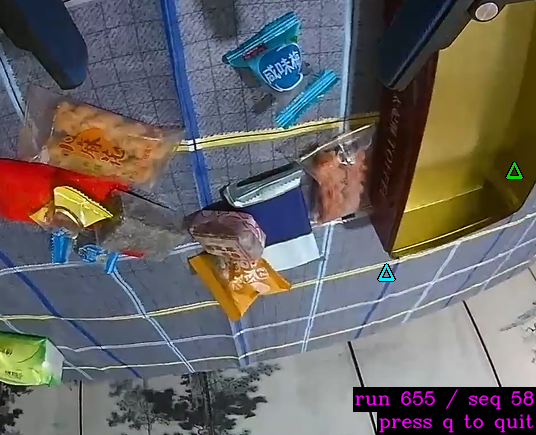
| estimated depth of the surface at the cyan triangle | 42 centimetres |
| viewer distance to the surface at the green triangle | 29 centimetres |
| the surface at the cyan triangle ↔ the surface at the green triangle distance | 20 centimetres |
